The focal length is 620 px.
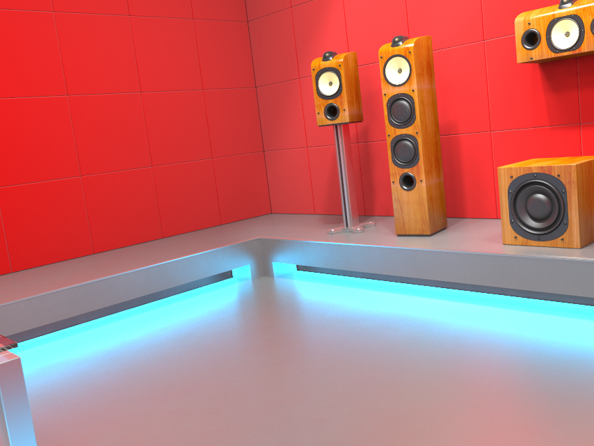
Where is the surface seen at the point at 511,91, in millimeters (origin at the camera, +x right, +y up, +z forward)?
(1162, 712, 3298)

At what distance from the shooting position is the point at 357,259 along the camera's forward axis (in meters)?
3.28

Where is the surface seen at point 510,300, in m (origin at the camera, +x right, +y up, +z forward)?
(0.98, -0.35, 2.80)

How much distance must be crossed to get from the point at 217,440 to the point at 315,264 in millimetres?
1772

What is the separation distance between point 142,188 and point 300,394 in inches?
98.6

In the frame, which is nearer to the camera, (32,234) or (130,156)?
(32,234)

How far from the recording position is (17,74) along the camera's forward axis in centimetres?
364

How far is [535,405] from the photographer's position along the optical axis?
5.88 ft

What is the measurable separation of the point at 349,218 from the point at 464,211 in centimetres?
69

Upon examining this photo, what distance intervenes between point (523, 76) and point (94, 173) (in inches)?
104

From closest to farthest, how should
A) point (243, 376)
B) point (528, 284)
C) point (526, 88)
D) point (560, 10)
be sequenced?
point (243, 376), point (528, 284), point (560, 10), point (526, 88)

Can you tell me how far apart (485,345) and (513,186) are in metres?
0.80

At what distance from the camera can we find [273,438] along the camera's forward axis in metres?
1.80

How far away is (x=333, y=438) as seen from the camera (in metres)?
1.76

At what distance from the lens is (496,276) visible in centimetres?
268

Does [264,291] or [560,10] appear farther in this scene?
[264,291]

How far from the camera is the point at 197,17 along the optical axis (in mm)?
4450

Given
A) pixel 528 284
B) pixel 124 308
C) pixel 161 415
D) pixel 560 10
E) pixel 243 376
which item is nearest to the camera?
pixel 161 415

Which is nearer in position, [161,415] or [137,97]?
[161,415]

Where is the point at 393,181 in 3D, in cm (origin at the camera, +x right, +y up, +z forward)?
(52, 22, 329)

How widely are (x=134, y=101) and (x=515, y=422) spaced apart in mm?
3261

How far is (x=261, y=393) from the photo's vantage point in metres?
2.13

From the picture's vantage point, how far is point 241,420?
6.38ft
